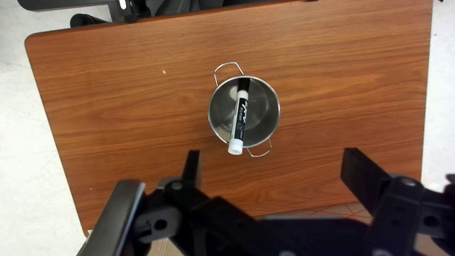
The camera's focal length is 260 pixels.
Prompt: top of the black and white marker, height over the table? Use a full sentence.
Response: Measured up from the table, the highest point of the black and white marker is at 105 mm.

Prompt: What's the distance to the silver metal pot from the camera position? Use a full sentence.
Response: Looking through the camera, the silver metal pot is about 404 mm away.

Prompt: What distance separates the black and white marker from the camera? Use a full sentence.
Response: The distance from the camera to the black and white marker comes out to 320 mm.

